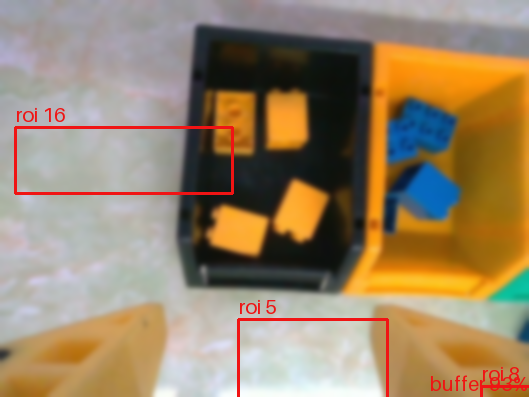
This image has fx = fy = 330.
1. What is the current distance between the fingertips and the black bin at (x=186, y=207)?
approx. 12.1 cm
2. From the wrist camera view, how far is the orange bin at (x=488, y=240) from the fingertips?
approx. 23.4 cm
